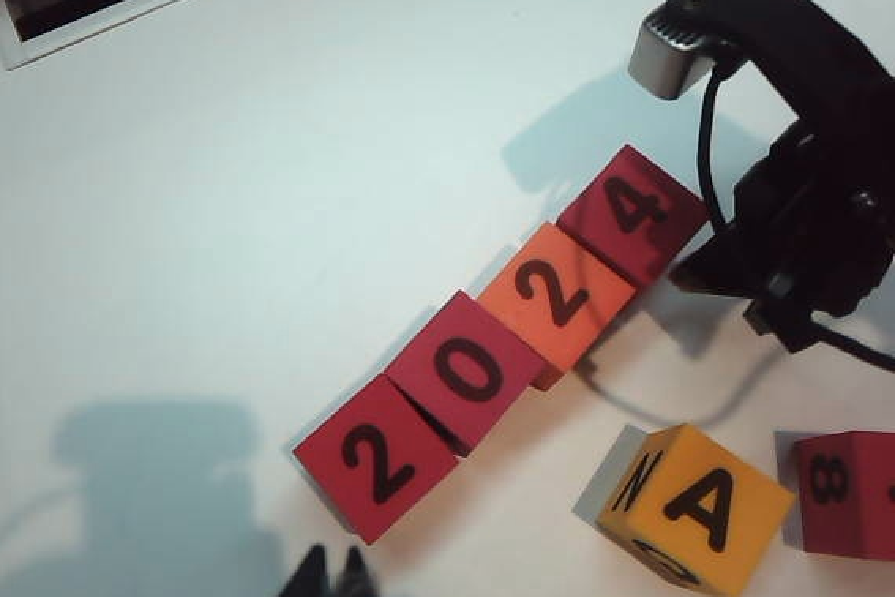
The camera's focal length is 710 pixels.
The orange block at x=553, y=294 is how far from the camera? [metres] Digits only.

0.314

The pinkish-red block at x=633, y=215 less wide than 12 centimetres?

yes

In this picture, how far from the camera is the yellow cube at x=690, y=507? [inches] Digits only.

11.4

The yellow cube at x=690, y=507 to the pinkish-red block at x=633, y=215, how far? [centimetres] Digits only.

12.5

